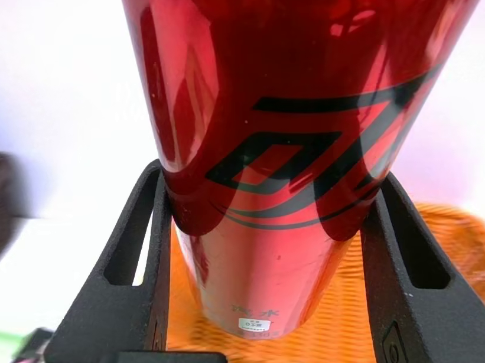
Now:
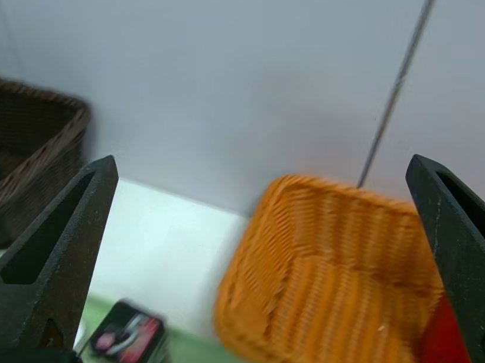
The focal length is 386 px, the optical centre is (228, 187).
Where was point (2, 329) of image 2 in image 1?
on the gripper
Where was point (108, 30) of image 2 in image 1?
[11, 86]
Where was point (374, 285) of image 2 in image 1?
hidden
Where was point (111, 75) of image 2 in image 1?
[23, 126]
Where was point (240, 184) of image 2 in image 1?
hidden
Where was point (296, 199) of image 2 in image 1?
hidden
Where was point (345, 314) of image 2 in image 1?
hidden
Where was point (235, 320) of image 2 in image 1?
hidden
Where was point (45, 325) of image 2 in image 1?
on the gripper
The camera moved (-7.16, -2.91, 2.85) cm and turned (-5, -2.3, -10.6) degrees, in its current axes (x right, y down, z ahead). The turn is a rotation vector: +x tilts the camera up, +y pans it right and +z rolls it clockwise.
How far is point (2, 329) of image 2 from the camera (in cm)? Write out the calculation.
In image 1: it moves with the camera, so can't triangulate
Estimated depth ≈ 6.7 cm
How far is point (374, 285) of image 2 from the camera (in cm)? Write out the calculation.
In image 1: hidden, so can't triangulate
Estimated depth ≈ 38.6 cm
